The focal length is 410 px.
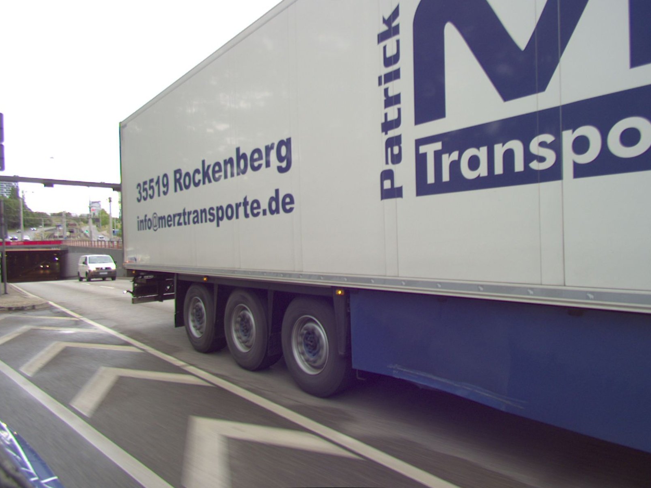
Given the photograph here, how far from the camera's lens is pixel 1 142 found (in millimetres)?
21839

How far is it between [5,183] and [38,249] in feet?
162

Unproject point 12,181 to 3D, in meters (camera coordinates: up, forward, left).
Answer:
(3.17, 21.66, 16.25)

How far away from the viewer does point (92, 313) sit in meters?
10.4

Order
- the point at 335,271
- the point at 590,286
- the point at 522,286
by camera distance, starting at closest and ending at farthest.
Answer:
the point at 590,286 < the point at 522,286 < the point at 335,271

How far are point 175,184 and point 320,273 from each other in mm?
3498

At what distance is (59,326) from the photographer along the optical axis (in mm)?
8651

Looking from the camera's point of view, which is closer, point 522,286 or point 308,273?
point 522,286

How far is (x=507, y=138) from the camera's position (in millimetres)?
2489

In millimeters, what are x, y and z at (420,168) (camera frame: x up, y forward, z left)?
(542, 2994, -708)

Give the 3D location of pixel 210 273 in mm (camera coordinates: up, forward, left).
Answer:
(-375, 5386, 1502)

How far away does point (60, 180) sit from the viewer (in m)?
23.0

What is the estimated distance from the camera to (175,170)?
6245mm

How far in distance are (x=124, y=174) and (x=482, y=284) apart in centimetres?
758

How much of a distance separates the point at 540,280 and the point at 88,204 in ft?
294

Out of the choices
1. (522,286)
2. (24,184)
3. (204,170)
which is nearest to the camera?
(522,286)

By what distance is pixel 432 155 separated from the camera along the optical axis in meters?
2.91

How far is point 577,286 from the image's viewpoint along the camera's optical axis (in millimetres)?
2194

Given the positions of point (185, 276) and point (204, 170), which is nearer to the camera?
point (204, 170)

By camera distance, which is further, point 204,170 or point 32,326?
point 32,326

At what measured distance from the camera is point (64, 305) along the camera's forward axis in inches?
485

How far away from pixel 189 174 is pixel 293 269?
2670 millimetres

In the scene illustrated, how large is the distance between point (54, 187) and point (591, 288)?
89.0 feet
